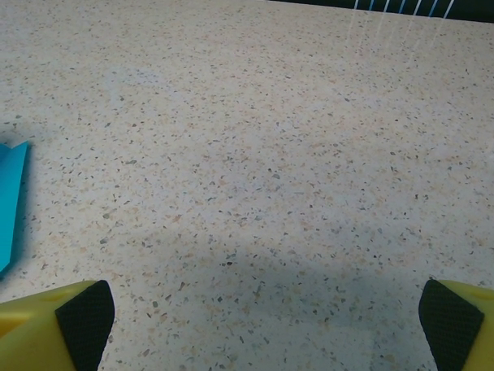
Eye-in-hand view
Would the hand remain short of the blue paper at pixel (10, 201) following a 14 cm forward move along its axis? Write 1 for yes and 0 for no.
0
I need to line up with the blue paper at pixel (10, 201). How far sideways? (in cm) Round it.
16 cm left
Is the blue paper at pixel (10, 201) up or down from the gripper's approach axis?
down
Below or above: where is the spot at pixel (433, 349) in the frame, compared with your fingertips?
below
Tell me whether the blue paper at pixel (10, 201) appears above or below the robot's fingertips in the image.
above
